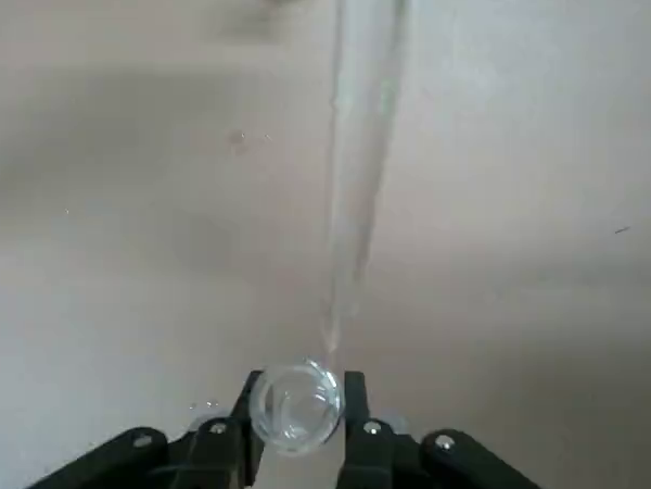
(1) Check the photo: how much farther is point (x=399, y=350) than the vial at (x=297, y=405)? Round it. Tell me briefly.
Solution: 6 inches.
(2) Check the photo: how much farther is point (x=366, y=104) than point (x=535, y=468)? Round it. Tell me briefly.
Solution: 2 inches.
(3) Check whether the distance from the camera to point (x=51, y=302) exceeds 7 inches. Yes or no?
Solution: yes
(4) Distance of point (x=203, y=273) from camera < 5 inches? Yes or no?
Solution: no
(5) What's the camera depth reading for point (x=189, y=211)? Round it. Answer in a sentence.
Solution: I'd estimate 13 inches.
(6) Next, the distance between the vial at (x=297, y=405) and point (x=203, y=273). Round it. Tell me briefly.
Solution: Straight line: 8 inches.
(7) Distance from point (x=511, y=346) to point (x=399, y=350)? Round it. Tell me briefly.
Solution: approx 3 inches
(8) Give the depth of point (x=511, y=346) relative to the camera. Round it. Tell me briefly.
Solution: Depth: 12 inches.
